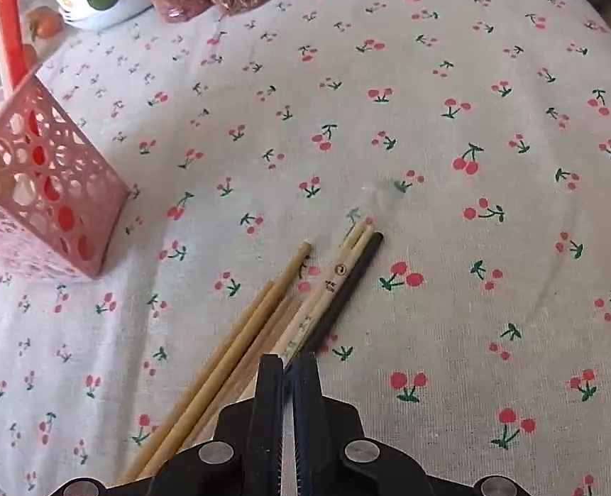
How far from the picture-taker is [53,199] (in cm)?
19.4

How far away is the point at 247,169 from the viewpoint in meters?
0.229

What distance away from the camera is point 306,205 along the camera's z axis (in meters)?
0.207

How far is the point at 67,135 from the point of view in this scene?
20.2 centimetres

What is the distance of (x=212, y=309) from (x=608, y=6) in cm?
85.8

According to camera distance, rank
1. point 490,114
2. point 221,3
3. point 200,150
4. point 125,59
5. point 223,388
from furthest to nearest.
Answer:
point 125,59 → point 221,3 → point 200,150 → point 490,114 → point 223,388

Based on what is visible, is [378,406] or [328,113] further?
[328,113]

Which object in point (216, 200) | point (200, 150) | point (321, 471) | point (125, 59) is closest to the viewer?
point (321, 471)

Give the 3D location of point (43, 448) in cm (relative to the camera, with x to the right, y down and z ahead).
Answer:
(-13.7, 10.6, 18.3)

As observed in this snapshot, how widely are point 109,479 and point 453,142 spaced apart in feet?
0.742

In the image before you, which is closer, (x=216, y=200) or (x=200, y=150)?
(x=216, y=200)

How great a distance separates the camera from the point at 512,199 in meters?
0.174

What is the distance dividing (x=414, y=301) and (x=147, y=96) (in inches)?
9.52

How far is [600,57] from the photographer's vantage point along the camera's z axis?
0.192m

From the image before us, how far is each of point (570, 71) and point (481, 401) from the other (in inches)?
7.16

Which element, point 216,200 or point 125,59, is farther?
point 125,59

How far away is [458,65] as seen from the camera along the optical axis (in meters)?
0.220

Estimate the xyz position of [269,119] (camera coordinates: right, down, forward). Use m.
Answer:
(-0.020, -0.074, 0.243)

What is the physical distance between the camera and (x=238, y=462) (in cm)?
7.4

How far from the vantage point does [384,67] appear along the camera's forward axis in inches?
9.29

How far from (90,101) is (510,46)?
1.036 ft

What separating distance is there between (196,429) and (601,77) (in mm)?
267

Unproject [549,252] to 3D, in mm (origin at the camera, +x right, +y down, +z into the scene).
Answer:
(99, 1, 158)
